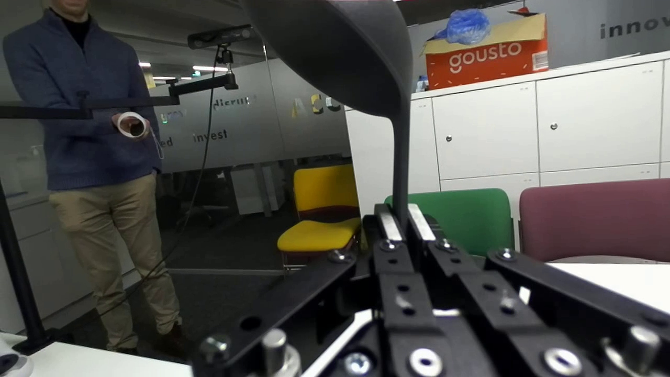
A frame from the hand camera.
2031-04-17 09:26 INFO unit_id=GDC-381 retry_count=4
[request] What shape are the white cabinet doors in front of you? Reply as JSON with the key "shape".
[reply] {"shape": "rectangular"}
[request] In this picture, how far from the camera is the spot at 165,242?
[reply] It's 3.80 meters away.
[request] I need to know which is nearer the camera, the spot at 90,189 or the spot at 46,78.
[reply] The nearer one is the spot at 46,78.
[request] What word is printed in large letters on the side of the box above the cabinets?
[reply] gousto
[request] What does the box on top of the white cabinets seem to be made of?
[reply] Cardboard
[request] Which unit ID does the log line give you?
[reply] GDC-381
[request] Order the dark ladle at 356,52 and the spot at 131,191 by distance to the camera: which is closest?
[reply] The nearer one is the dark ladle at 356,52.
